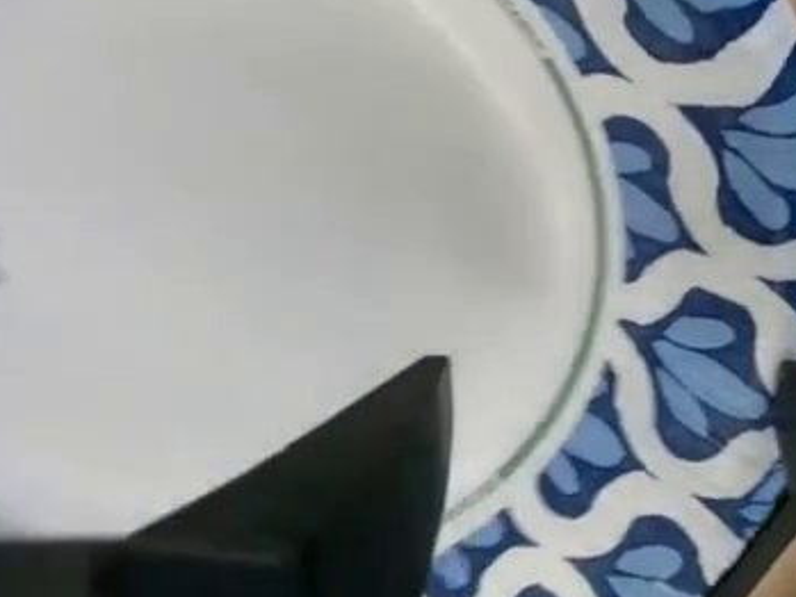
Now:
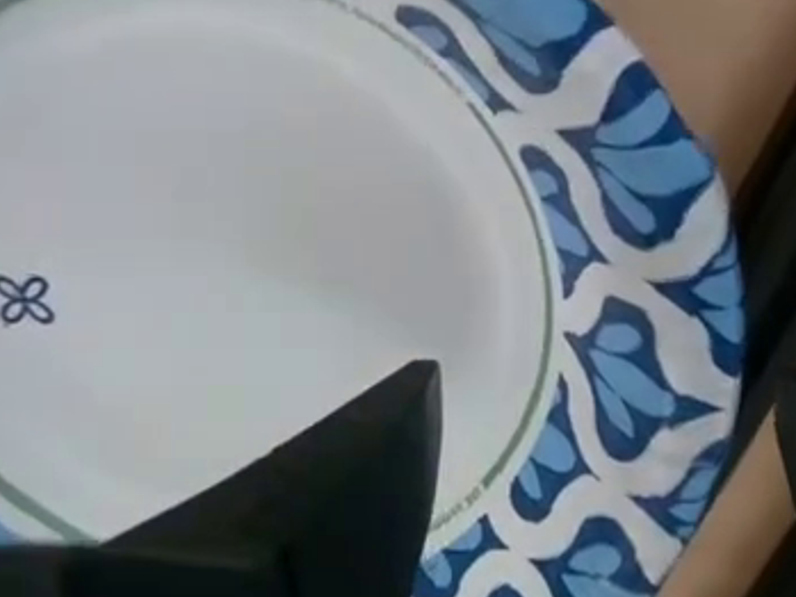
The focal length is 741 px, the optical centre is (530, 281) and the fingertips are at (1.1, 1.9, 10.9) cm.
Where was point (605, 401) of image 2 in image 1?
[670, 397]
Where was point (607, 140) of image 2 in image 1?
[754, 124]
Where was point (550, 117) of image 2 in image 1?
[675, 89]
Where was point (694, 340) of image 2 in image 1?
out of view
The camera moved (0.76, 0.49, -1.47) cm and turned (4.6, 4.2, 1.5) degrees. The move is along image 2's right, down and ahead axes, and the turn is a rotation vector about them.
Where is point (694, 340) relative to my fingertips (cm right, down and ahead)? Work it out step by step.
Same point in image 1: out of view, so can't triangulate
Depth: about 13.7 cm
Right of the camera = (x - centre x) * depth / focal length = (694 - 530) * 13.7 / 741 = 3.0 cm
Down from the camera = (y - centre y) * depth / focal length = (340 - 281) * 13.7 / 741 = 1.1 cm
Offset = (right, down, depth) - fingertips = (3.0, 1.1, 13.7) - (1.1, 1.9, 10.9) = (1.9, -0.8, 2.8) cm
Would closing now pinch that exact spot? no
